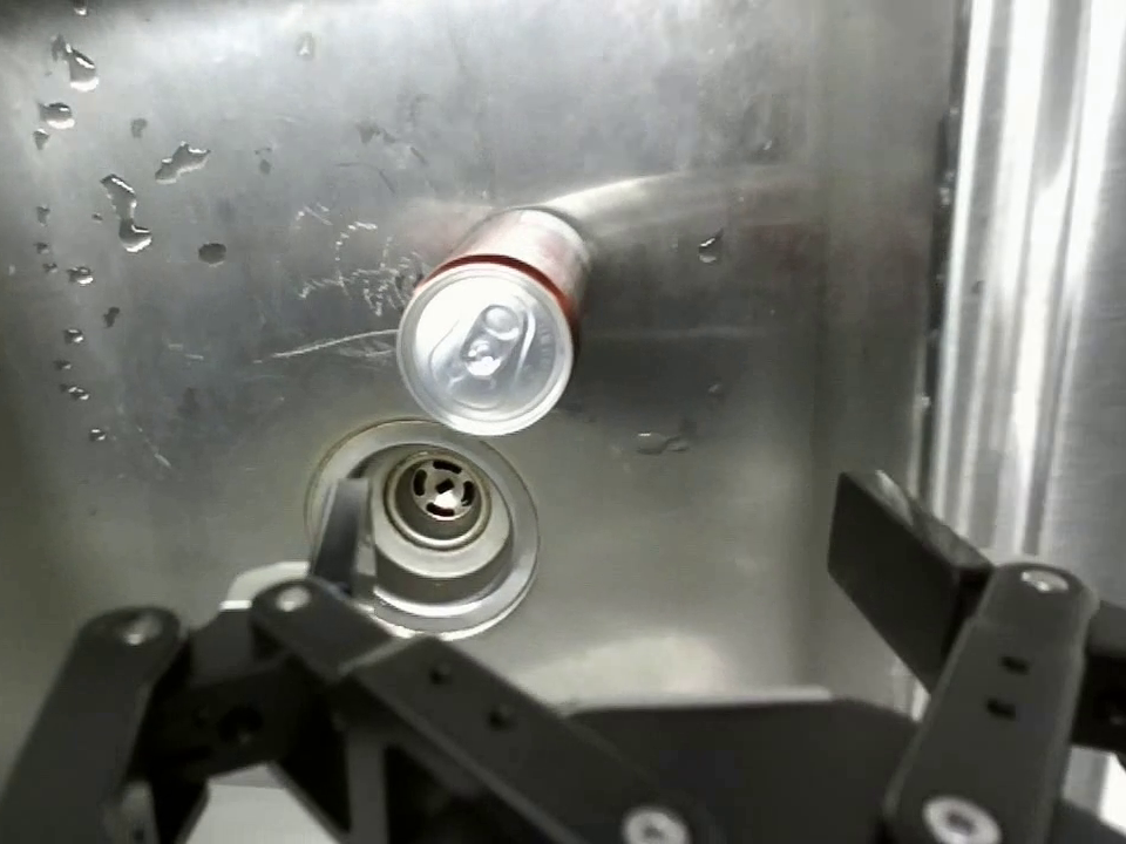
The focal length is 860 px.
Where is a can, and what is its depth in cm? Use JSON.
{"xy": [488, 326], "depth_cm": 25.0}
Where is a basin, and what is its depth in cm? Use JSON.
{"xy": [72, 220], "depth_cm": 36.0}
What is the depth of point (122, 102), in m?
0.346
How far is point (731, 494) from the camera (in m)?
0.362
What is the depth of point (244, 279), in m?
0.370
